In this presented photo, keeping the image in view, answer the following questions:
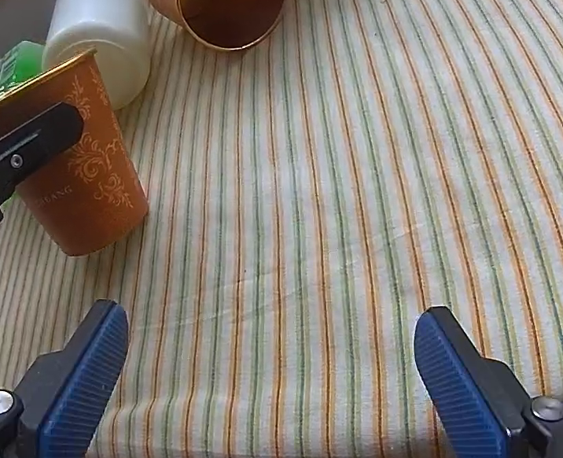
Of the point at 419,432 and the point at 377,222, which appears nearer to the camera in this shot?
the point at 419,432

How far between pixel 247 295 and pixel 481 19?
6.94 inches

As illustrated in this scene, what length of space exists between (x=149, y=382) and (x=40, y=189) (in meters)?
0.096

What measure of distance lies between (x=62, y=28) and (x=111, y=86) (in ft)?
0.164

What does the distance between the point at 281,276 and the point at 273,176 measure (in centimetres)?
5.1

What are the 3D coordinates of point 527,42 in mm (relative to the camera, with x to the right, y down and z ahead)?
(118, -85, 195)

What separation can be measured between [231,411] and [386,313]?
0.069 metres

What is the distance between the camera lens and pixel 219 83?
10.79 inches

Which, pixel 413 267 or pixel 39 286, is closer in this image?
pixel 413 267

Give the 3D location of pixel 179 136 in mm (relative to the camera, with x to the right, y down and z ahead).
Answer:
(-58, -52, 266)

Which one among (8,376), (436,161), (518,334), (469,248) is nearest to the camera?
(518,334)

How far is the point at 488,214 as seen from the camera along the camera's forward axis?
171mm

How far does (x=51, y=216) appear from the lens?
20.0cm

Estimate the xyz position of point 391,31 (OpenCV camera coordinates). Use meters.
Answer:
(0.059, -0.103, 0.235)

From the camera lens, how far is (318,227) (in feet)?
0.658

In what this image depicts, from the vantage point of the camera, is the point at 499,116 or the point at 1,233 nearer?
the point at 499,116

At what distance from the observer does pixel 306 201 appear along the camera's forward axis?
0.209 metres

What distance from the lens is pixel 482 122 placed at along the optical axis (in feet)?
0.620

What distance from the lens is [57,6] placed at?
0.933 feet

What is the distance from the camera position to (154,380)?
19.7 cm

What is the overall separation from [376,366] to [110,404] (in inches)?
4.74

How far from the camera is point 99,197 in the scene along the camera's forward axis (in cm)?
20.3

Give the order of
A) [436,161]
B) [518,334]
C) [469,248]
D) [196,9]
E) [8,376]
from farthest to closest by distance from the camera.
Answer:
[196,9] > [8,376] > [436,161] > [469,248] > [518,334]
